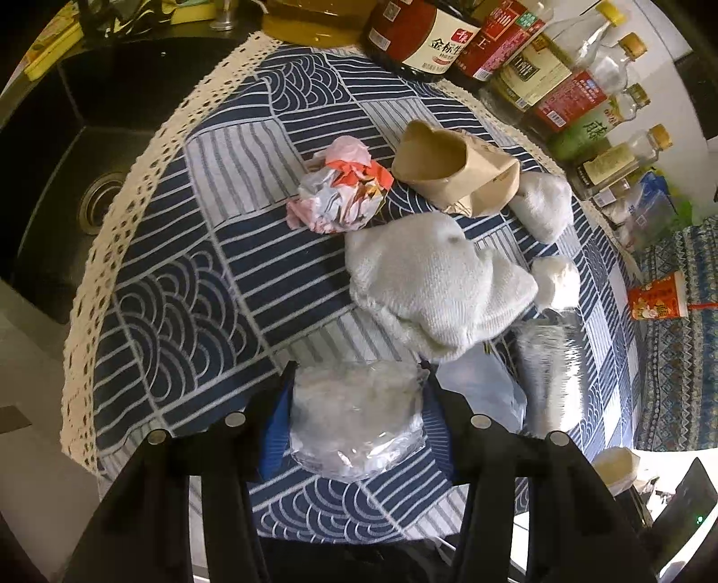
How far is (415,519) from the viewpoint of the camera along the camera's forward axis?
145mm

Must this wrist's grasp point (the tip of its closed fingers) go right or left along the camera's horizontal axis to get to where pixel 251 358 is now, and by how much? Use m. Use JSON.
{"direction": "left", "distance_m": 0.057}

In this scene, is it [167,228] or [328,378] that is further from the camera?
[167,228]

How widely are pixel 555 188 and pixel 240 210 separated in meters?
0.24

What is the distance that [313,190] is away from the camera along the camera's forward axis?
0.12 m

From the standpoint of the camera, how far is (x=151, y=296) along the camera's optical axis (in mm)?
120

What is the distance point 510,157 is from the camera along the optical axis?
15.5 centimetres

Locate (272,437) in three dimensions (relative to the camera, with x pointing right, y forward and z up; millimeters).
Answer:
(-28, 76, -43)

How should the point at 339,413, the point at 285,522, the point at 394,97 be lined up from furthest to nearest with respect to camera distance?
the point at 394,97, the point at 285,522, the point at 339,413

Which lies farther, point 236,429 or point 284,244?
point 284,244

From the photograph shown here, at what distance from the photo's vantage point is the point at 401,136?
19.8 cm

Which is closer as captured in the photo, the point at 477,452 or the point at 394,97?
the point at 477,452

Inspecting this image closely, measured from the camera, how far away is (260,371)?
0.14 meters

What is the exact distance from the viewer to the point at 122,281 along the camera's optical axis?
0.11 metres

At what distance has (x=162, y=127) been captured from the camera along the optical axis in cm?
13.0

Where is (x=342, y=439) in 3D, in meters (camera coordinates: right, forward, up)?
(-0.007, 0.096, -0.053)

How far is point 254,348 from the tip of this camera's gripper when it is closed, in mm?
57

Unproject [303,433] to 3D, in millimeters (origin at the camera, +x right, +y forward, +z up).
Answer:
(-22, 97, -52)

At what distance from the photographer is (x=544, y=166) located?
277 millimetres

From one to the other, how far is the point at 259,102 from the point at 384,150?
105 millimetres

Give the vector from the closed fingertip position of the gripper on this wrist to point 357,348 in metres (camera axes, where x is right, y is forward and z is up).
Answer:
(-0.001, 0.025, 0.007)

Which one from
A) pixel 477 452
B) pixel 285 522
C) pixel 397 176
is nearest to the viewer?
pixel 477 452

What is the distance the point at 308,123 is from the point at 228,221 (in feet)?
0.32

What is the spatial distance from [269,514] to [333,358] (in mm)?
104

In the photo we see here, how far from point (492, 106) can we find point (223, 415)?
39.9 centimetres

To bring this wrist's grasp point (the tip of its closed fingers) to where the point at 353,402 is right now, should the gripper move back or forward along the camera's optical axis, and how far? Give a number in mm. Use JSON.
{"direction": "back", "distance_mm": 29}

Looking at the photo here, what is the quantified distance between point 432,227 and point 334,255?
60 mm
